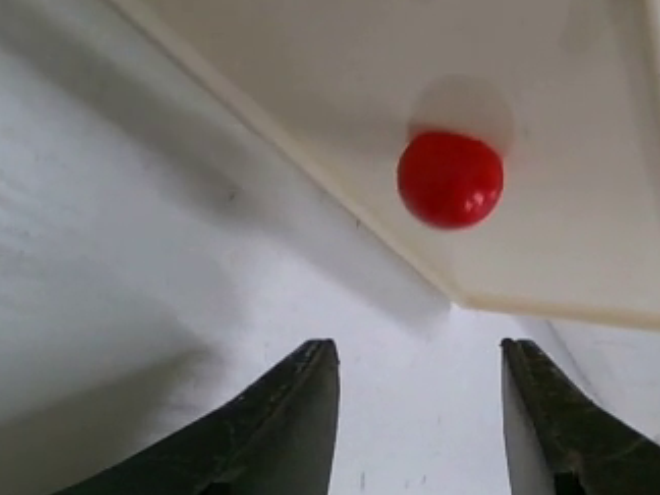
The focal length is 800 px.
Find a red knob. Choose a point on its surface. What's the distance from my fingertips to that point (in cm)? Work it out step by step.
Where the fingertips would meet: at (412, 353), depth ~ 14.9 cm
Red knob: at (449, 172), depth ~ 14.1 cm
Ahead = object depth - fingertip depth = 14.1 - 14.9 = -0.8 cm
Right of the fingertips ~ 0.7 cm
Down from the fingertips ~ -3.3 cm
Straight-line distance = sqrt(ahead**2 + right**2 + down**2) = sqrt((-0.8)**2 + 0.7**2 + (-3.3)**2) = 3.5 cm
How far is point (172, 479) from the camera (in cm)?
8.1
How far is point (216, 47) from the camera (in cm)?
12.8
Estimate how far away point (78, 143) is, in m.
0.11
